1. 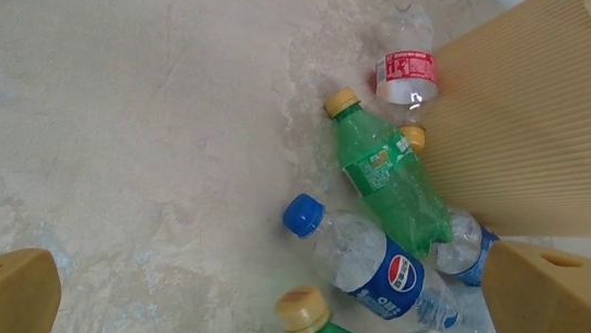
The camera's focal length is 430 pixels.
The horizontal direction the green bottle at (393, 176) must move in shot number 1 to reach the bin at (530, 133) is right.
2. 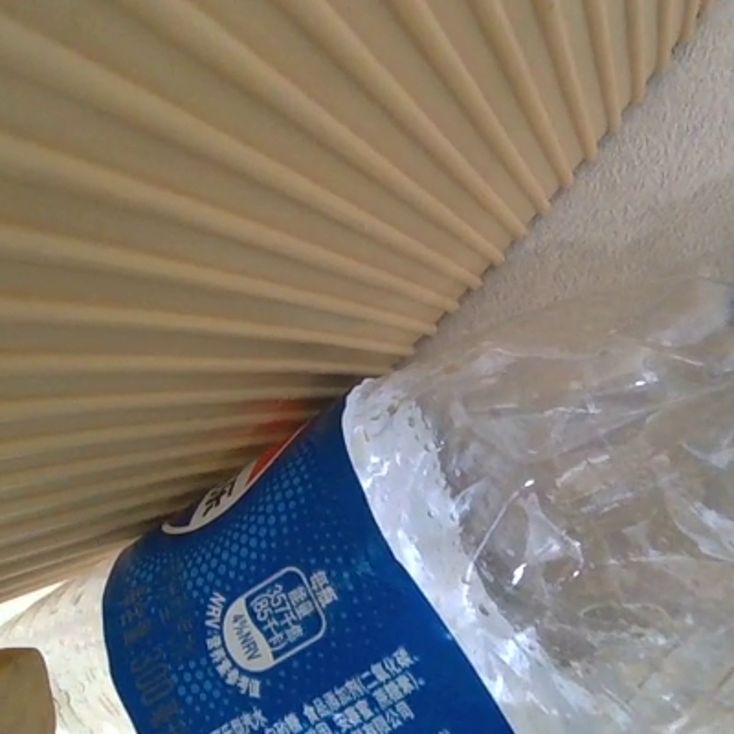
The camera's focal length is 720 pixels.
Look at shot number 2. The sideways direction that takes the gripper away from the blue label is right.
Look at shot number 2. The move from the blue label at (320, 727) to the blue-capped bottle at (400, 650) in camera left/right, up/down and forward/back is 0.9 cm right, 0.9 cm up and 0.2 cm back.
